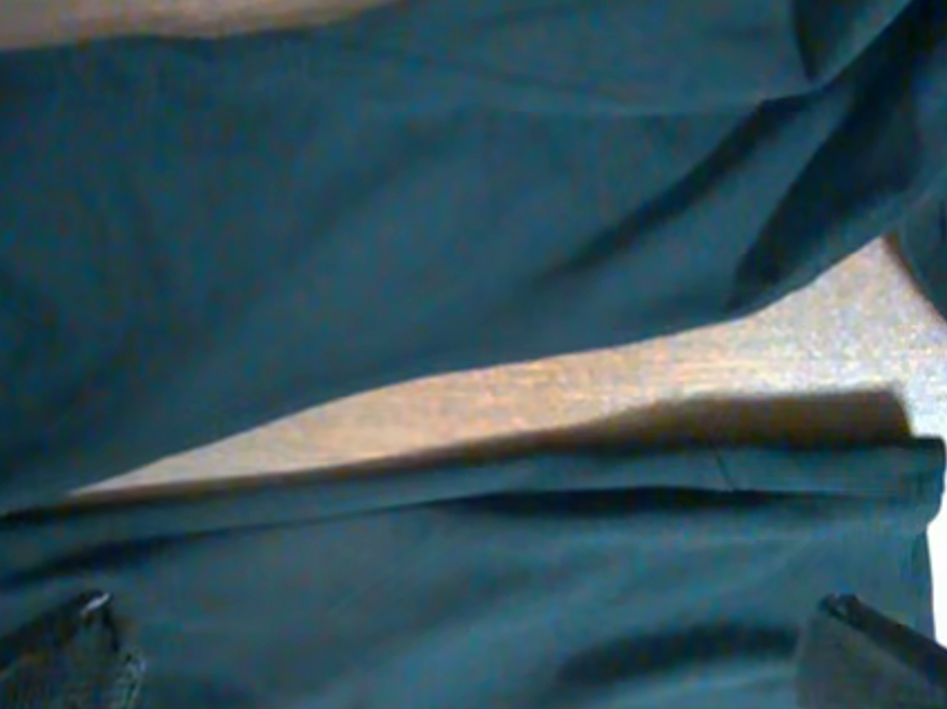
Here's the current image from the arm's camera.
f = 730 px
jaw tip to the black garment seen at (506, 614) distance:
0.182 meters
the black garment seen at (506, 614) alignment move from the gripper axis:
right by 0.015 meters; down by 0.123 meters
